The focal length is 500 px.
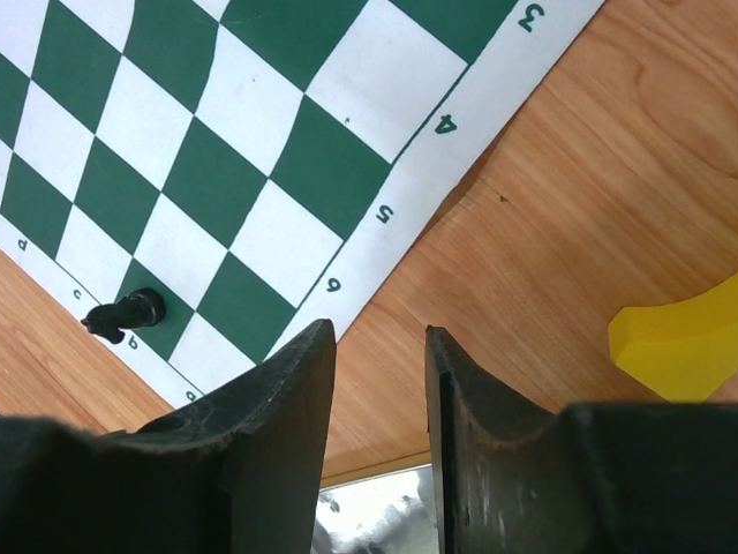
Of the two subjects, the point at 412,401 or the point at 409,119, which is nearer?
the point at 409,119

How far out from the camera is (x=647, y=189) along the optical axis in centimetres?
13.6

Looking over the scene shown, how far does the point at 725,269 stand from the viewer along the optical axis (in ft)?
0.44

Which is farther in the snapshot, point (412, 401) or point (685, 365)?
point (412, 401)

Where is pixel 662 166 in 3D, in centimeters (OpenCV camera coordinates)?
(8.2, -3.1, 13.3)

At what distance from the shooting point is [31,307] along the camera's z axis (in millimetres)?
267

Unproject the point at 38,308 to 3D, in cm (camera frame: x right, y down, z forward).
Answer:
(-17.1, 1.6, 26.6)

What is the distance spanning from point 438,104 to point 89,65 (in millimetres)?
142

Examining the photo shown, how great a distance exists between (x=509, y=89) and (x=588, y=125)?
25 millimetres

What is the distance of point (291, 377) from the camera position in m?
0.10

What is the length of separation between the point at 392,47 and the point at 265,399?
112 millimetres

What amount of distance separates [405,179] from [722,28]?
0.09 m

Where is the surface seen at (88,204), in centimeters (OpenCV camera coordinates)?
(-12.3, -3.2, 22.4)

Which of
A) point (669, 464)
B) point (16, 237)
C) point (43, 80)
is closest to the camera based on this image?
point (669, 464)

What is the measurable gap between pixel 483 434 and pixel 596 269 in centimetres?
10.2

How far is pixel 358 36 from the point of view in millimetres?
152

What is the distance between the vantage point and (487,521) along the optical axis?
0.195 ft

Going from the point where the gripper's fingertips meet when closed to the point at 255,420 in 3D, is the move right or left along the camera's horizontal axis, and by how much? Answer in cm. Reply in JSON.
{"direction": "left", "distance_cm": 2.0}

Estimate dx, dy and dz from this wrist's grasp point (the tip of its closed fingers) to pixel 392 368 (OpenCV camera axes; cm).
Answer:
(0.6, 1.8, 4.2)

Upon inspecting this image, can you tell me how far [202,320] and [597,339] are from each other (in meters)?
0.16

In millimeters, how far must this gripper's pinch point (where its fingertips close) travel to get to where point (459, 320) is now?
38

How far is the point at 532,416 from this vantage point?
0.252 feet

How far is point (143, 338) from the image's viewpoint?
239mm

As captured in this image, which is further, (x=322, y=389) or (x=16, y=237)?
(x=16, y=237)

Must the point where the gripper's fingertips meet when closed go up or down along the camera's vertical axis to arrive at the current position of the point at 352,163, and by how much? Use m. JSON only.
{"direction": "up", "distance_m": 0.055}

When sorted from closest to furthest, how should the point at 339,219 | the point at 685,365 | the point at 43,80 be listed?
the point at 685,365 < the point at 339,219 < the point at 43,80

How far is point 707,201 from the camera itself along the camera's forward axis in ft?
0.43
